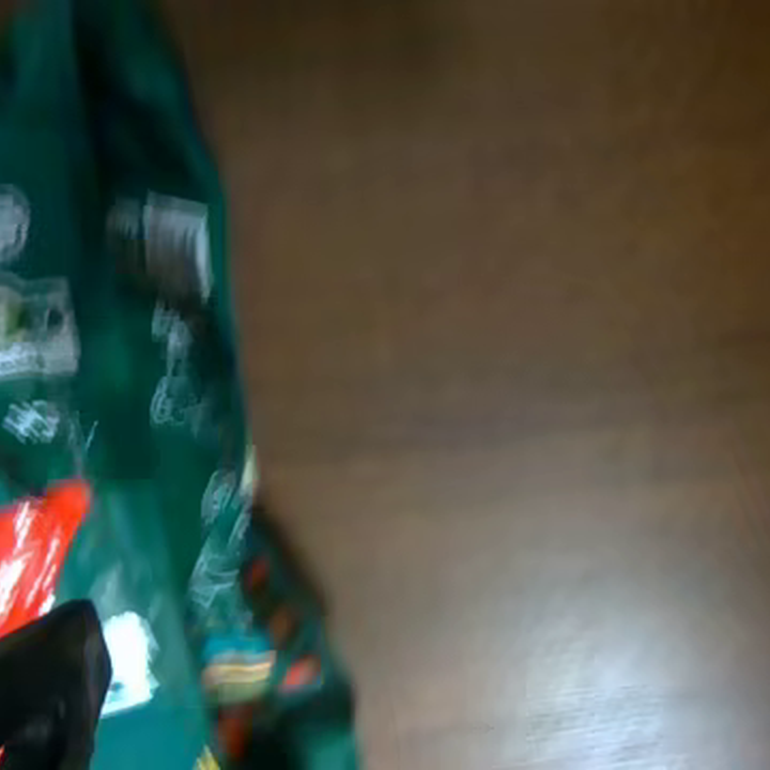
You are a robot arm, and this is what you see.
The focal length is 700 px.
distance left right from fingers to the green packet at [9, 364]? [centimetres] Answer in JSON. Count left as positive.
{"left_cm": 9.1}
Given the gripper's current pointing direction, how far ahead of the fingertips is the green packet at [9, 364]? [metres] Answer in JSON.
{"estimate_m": 0.058}
